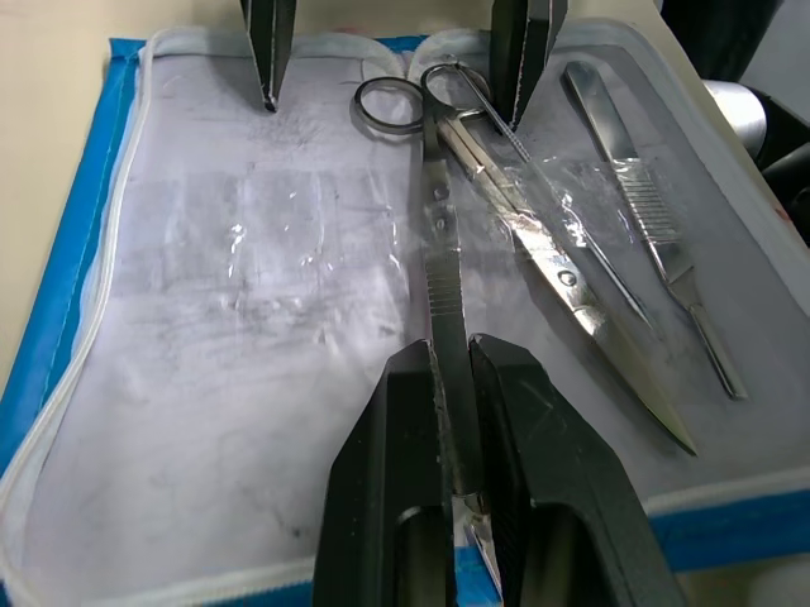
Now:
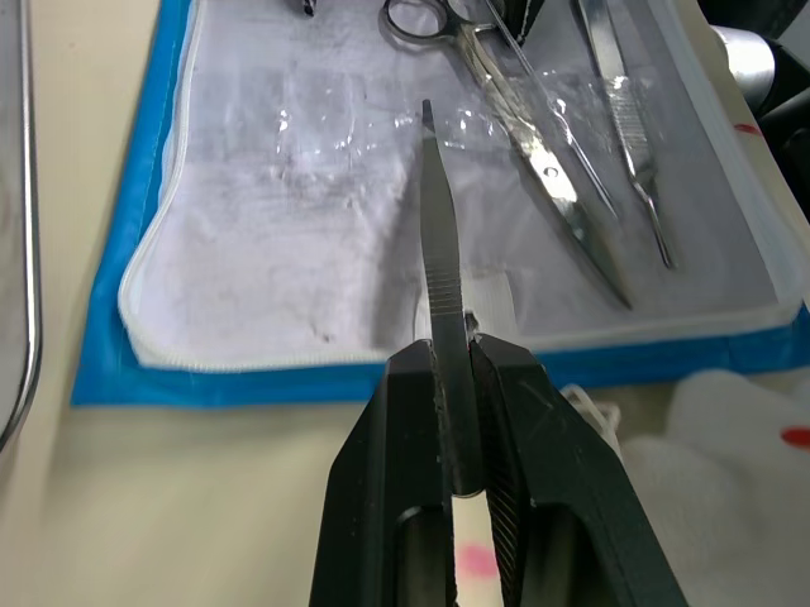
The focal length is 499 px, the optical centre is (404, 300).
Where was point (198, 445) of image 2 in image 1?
out of view
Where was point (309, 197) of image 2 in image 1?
[270, 331]
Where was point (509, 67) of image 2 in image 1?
[502, 155]
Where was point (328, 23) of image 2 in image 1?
[292, 118]
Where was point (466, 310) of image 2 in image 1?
hidden
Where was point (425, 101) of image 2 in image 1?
[409, 200]
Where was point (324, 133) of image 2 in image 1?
[288, 246]
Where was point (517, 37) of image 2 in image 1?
[508, 121]
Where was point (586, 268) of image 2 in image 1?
[628, 404]
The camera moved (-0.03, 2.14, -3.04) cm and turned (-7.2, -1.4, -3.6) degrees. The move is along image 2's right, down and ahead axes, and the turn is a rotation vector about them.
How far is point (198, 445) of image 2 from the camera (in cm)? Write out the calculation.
Same point in image 1: out of view, so can't triangulate
Depth by eye: about 12.3 cm
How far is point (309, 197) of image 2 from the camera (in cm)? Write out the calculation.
Same point in image 1: (270, 331)
Lens distortion: small
Corrected for the turn = (270, 331) rotated by (7.2, 1.4, 3.6) degrees = (283, 260)
Parallax in y = 260 - 197 = 63 px
Pixels from centre = 260 - 300 = -40 px
Depth = (focal length * move down - pixels from centre * move ahead) / parallax = (499 * 2.14 - (-40) * (-3.04)) / 63 = (1067.86 - 121.6) / 63 = 946.26 / 63 = 15.0 cm
